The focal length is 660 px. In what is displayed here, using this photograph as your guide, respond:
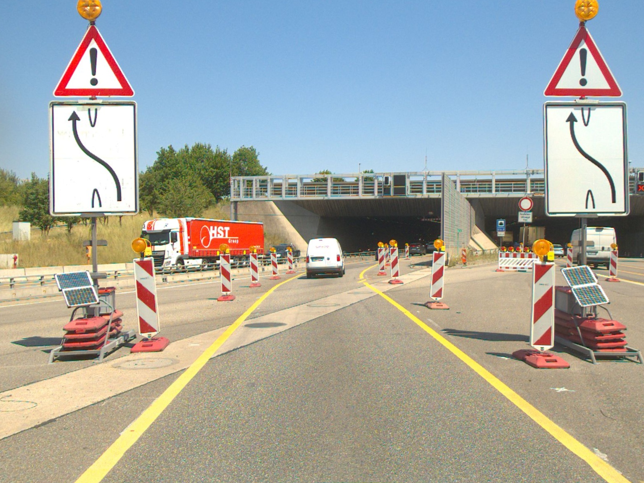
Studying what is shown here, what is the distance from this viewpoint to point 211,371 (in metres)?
7.62

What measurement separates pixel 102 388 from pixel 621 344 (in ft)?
21.7

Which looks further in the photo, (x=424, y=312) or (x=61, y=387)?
(x=424, y=312)

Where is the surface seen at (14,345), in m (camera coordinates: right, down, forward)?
(-4.90, 1.58, 10.60)

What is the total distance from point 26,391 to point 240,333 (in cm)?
443

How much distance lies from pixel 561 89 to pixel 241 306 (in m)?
9.36

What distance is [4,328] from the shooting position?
44.4 feet

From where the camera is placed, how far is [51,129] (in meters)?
9.71

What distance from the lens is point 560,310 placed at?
10.3 meters

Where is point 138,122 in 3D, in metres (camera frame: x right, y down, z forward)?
(-2.75, -1.71, 9.95)

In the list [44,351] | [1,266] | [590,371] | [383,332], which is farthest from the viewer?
[1,266]

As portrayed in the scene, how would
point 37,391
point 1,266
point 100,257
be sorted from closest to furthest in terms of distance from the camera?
1. point 37,391
2. point 1,266
3. point 100,257

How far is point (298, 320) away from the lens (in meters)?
12.4

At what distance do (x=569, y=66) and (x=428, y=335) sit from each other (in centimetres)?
446

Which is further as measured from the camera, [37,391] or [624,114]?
[624,114]

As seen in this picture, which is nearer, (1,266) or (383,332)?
(383,332)

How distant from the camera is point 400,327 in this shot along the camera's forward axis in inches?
453

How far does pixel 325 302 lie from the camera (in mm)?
16472

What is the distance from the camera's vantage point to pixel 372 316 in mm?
13285

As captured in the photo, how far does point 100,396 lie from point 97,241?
183 ft

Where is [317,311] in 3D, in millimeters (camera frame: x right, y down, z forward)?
(-95, 1416, 14000)

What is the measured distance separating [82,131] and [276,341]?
4.10 meters

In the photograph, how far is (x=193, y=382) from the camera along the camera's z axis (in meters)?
7.07
